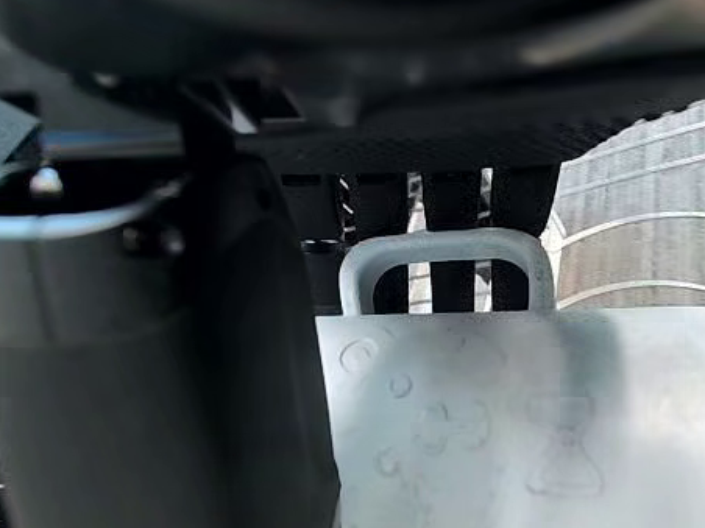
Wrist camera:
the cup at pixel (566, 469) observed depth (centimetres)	7
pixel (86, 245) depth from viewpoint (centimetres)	4
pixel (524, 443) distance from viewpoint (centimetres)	7
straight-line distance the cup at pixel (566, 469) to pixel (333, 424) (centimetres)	4
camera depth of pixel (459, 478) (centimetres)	7
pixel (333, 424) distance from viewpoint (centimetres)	9
